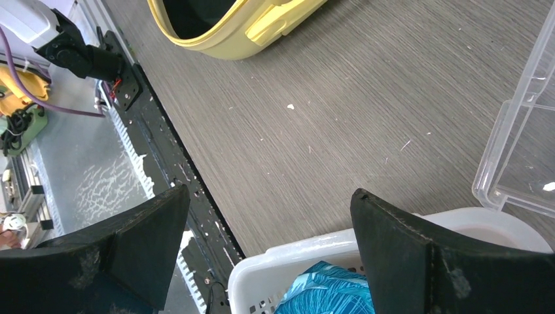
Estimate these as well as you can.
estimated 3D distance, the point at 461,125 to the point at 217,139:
32.5 cm
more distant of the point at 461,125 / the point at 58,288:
The point at 461,125
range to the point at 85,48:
51.1 cm
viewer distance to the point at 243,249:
41.6 cm
